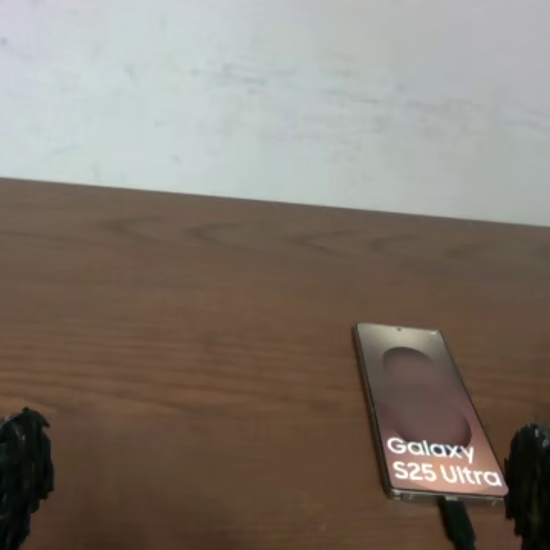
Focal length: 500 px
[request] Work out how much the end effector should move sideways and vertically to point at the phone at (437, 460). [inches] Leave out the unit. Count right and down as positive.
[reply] 4, 6
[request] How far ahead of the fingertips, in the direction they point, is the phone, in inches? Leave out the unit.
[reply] 6
